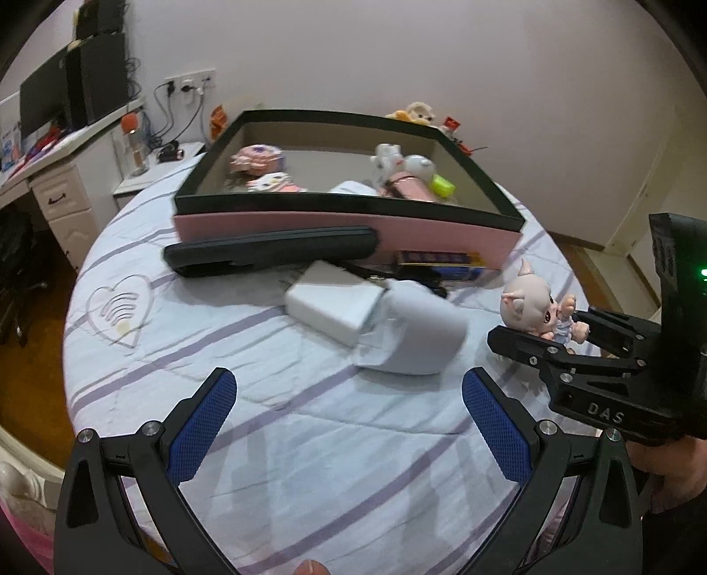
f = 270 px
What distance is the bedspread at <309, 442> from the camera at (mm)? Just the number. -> 124
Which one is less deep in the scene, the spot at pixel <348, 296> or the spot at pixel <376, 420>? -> spot at pixel <376, 420>
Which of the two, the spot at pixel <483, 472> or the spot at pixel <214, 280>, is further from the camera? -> spot at pixel <214, 280>
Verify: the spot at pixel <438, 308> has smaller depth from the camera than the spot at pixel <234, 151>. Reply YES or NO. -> YES
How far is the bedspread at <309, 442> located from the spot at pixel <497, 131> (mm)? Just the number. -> 1562
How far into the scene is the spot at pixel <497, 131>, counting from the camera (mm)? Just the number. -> 1090
